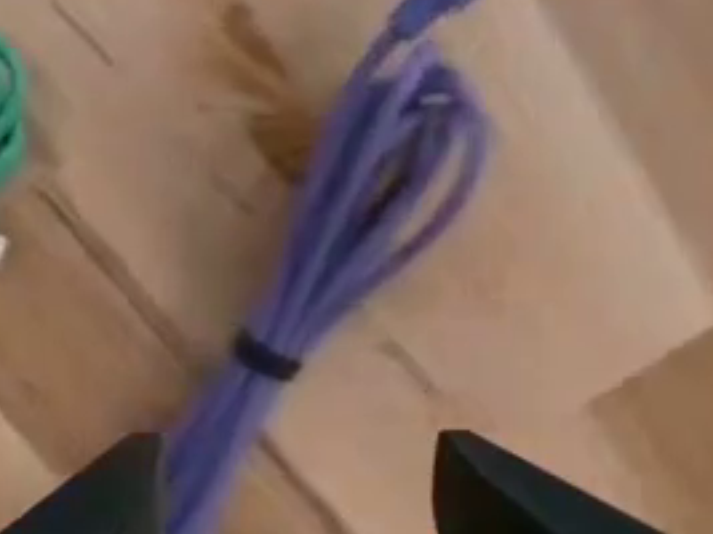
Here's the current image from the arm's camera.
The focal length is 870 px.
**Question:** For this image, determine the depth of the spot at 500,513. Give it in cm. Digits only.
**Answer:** 8.5

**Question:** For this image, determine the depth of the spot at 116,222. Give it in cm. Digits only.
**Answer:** 16.8

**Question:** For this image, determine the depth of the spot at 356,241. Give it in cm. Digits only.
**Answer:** 16.7

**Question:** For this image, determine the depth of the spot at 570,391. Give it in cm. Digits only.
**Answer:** 18.6

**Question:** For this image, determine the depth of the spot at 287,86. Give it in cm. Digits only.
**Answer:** 16.6

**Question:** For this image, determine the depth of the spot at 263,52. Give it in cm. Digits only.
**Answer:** 16.5

